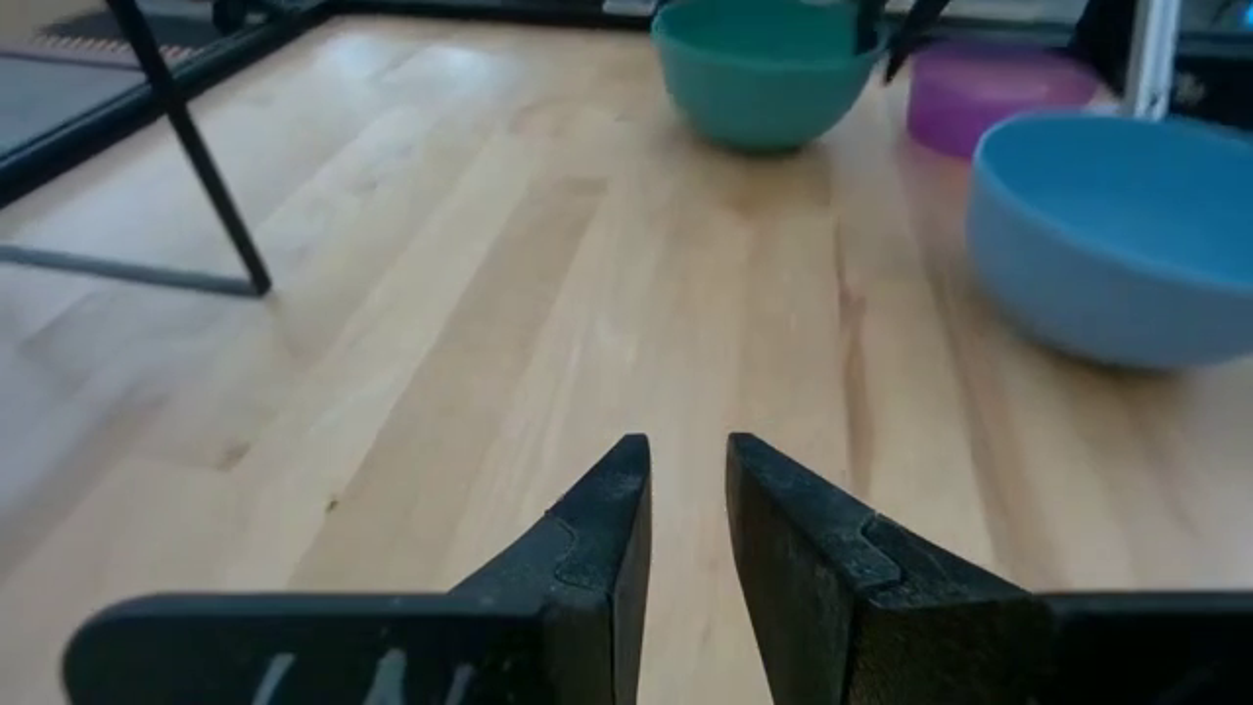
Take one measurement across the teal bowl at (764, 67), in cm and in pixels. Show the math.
True size ≈ 12.2 cm
Edges: (664, 75), (868, 75)
Apparent size = 868 − 664 = 204 px
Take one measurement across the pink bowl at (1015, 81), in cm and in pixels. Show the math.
True size ≈ 10.3 cm
Edges: (910, 97), (1064, 106)
Apparent size = √((1064 − 910)² + (106 − 97)²) = 154 px
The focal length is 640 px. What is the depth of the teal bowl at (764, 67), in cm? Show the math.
Depth = focal length × true size / apparent size = 640 × 12.2 / 204 = 38.3 cm
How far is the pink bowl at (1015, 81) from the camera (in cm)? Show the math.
Depth = focal length × true size / apparent size = 640 × 10.3 / 154 = 42.8 cm
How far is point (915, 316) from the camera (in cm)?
31.0
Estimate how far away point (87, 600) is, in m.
0.20
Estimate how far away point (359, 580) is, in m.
0.21
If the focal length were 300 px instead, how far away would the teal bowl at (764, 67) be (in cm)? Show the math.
Depth = focal length × true size / apparent size = 300 × 12.2 / 204 = 17.9 cm
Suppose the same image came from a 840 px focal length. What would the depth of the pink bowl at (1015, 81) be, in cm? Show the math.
Depth = focal length × true size / apparent size = 840 × 10.3 / 154 = 56.2 cm
